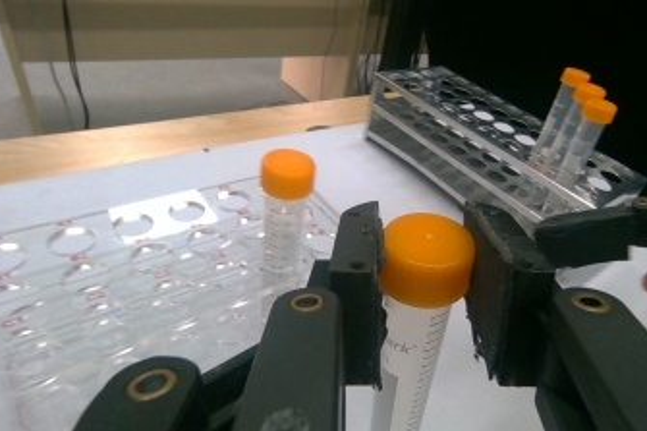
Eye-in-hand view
If the orange screw cap at pixel (288, 167) and the orange-capped tube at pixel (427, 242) were both pushed leftward across the camera's view, which of the orange screw cap at pixel (288, 167) or the orange-capped tube would be in the lead?
the orange screw cap

Scanning the image from right to left, is the orange-capped tube passed before the orange screw cap at pixel (288, 167)?
yes

Moving the orange-capped tube and the orange screw cap at pixel (288, 167) only sideways so that one eclipses the other as seen from the camera, which gets eclipsed, the orange screw cap at pixel (288, 167) or the orange-capped tube?
the orange screw cap

With pixel rows counted downward from the top edge, which has the larger row number, the orange screw cap at pixel (288, 167) or the orange-capped tube?
the orange-capped tube

A robot must reject the incorrect claim about distance to the camera. Which does it reject: the orange screw cap at pixel (288, 167) is nearer or the orange-capped tube is nearer?
the orange screw cap is nearer

